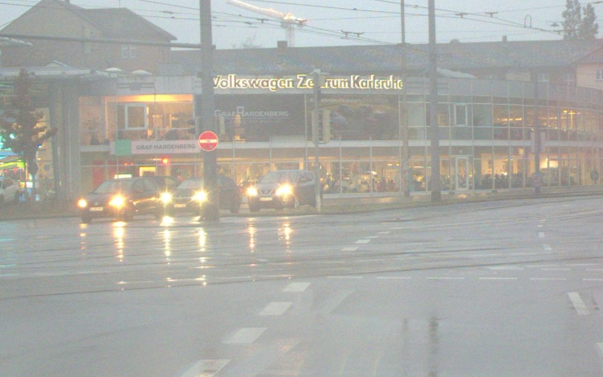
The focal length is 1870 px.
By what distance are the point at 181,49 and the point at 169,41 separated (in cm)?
59

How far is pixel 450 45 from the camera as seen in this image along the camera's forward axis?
7843cm

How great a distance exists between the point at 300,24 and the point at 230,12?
85.0 inches

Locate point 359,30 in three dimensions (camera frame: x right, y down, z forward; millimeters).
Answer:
(1790, -4790, 57414)

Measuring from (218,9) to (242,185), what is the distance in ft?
17.6

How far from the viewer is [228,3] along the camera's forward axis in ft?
187

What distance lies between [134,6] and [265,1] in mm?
3932

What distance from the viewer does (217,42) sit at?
5722cm

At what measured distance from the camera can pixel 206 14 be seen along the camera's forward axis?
2248 inches

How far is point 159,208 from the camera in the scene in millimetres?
57280

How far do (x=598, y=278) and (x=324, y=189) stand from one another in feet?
107

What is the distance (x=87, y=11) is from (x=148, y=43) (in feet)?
6.76

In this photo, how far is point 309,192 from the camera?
57.3 meters

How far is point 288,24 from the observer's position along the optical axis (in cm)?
5726

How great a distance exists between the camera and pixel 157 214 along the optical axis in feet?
188

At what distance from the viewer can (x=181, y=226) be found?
57150 millimetres

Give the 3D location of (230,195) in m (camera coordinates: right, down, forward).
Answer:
(-2.16, 0.22, 57.40)

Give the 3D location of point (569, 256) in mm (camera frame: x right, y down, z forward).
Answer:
(4282, 1087, 29796)
